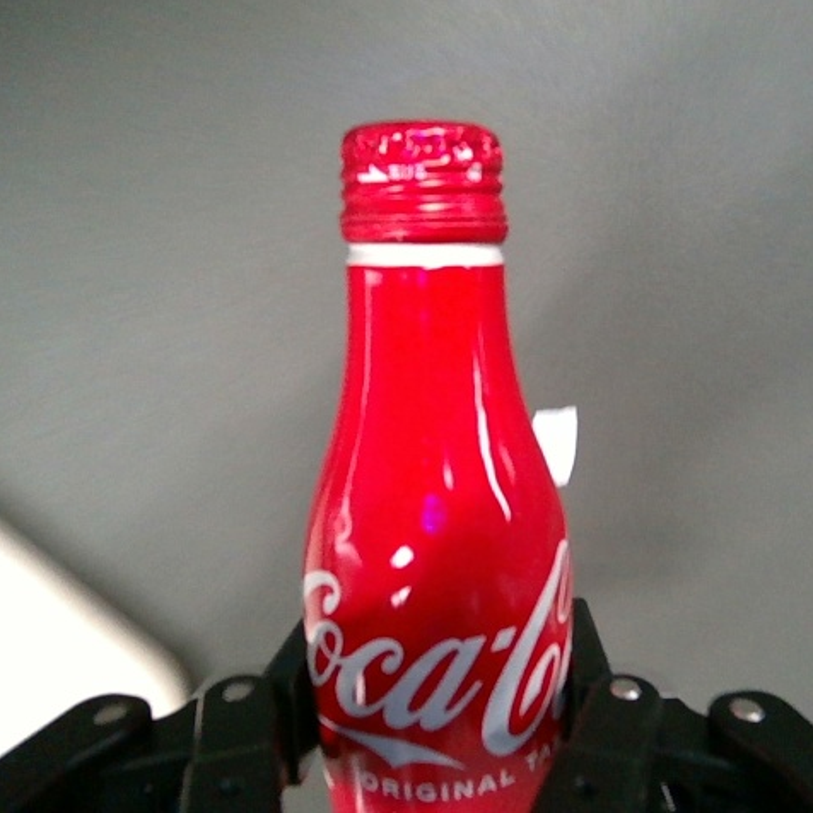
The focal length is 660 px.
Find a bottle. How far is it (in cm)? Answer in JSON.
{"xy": [438, 574], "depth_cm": 10.4}
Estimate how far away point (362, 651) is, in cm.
10.8
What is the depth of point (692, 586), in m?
0.29
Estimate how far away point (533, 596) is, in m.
0.11
